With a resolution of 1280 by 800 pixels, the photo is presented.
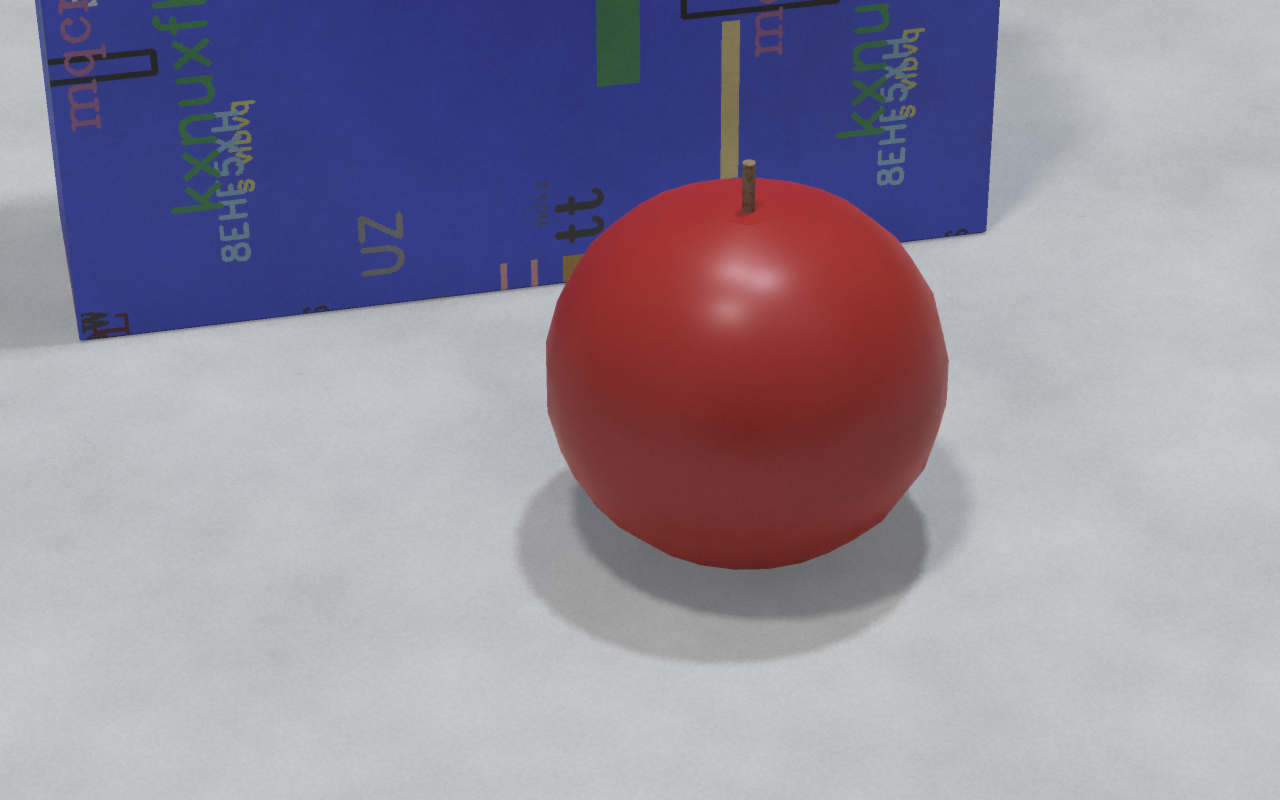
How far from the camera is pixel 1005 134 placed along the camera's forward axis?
2.606 feet

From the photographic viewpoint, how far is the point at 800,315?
0.600m

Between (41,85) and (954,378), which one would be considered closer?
(954,378)

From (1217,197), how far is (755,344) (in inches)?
8.19

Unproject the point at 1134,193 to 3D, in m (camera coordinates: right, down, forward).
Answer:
(0.116, -0.049, 0.769)

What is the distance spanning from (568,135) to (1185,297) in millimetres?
142

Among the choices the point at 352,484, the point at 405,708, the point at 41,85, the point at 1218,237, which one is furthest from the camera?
the point at 41,85

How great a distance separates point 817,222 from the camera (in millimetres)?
616

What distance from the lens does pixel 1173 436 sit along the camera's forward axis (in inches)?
26.84

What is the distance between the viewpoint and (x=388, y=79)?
698mm

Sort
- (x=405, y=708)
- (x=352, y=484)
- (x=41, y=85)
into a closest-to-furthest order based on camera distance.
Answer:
(x=405, y=708) → (x=352, y=484) → (x=41, y=85)

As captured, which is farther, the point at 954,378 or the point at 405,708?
the point at 954,378

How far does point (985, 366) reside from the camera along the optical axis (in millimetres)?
705

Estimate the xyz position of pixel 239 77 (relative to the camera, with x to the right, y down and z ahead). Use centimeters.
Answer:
(-8.4, -6.8, 69.0)

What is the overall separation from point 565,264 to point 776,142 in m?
0.054

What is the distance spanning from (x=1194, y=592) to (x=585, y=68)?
177 mm

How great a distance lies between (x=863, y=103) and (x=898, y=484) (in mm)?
135

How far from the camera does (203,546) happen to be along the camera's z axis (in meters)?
0.650

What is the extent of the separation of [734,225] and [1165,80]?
0.787 feet

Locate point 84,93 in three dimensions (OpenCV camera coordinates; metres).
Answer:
(-0.116, -0.064, 0.684)

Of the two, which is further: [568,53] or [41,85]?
[41,85]

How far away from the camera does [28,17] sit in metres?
0.851

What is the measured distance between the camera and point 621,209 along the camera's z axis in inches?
28.66
